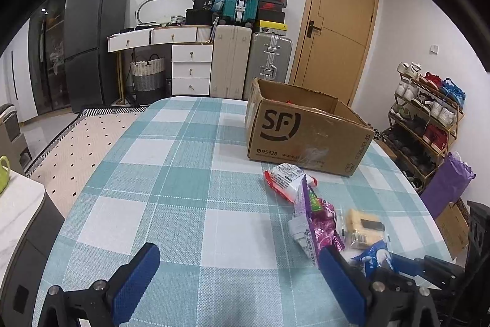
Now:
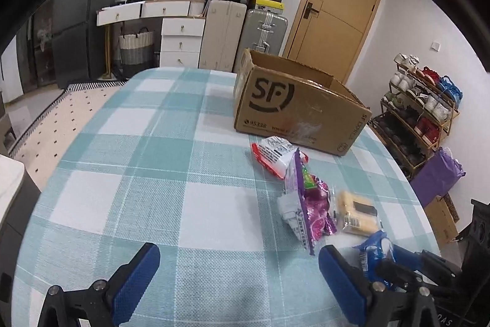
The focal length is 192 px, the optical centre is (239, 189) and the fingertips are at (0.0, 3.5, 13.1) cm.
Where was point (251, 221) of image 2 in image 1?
[265, 243]
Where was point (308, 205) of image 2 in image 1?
[316, 226]
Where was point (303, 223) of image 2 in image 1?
[312, 242]
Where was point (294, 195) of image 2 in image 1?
[303, 217]
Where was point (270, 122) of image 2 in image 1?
[281, 149]
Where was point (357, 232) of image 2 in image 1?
[364, 247]
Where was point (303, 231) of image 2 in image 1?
[312, 249]
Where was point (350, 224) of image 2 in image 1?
[358, 240]
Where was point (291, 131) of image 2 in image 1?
[300, 156]
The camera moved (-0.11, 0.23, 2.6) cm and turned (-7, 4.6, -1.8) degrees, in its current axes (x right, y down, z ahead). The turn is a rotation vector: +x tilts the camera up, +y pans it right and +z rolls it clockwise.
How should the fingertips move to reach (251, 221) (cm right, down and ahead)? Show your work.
Same point in image 1: (265, 243)
Lens distortion: small
With the camera's turn undone = (265, 243) rotated by (7, -4.6, 1.8) degrees = (248, 219)
Parallax in x = 248 − 251 = -3 px, too small to triangulate
Estimated depth ≈ 22.0 cm
Right of the camera = (x − centre x) × depth / focal length = (251 − 239) × 22.0 / 192 = 1.4 cm
Down from the camera = (y − centre y) × depth / focal length = (221 − 189) × 22.0 / 192 = 3.7 cm
From the fingertips = (right, down, depth) − fingertips = (1.4, 3.7, 22.0) − (0.0, 3.5, 13.1) = (1.4, 0.2, 8.9) cm
If I closed now, would that point be between the fingertips? no
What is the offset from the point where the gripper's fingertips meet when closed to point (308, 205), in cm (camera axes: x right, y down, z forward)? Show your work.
Same point in image 1: (316, 226)
Lens distortion: too large to triangulate
Estimated depth ≈ 18.9 cm
Right of the camera ≈ 7.1 cm
Down from the camera ≈ 1.6 cm
From the fingertips = (right, down, depth) − fingertips = (7.1, 1.6, 18.9) − (0.0, 3.5, 13.1) = (7.1, -1.9, 5.8) cm
If I closed now, would that point be between the fingertips? no
